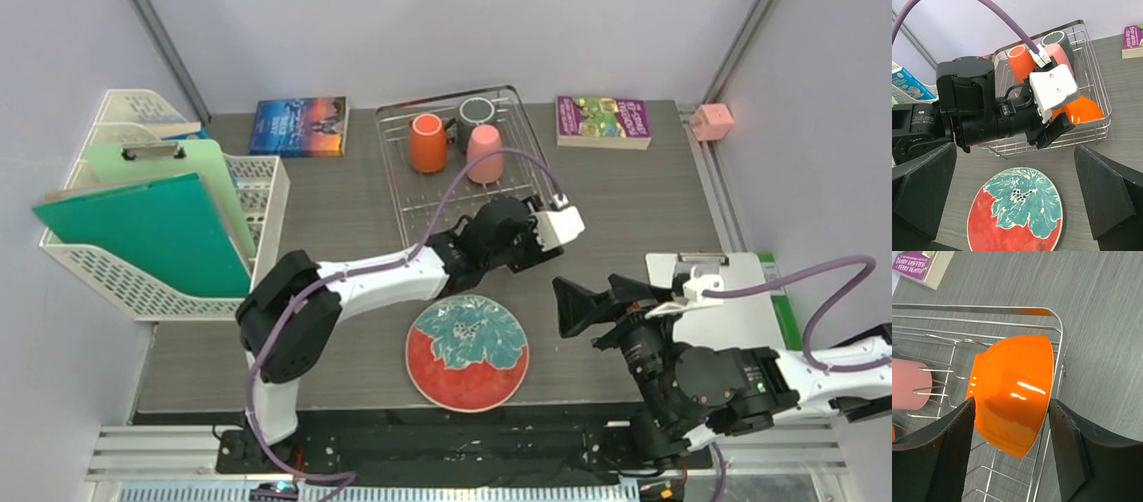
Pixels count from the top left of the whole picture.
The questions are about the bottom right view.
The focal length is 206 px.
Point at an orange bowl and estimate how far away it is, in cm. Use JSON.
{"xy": [1013, 400], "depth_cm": 14.5}
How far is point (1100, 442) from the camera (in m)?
0.07
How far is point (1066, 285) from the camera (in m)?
0.28
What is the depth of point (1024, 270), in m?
0.31
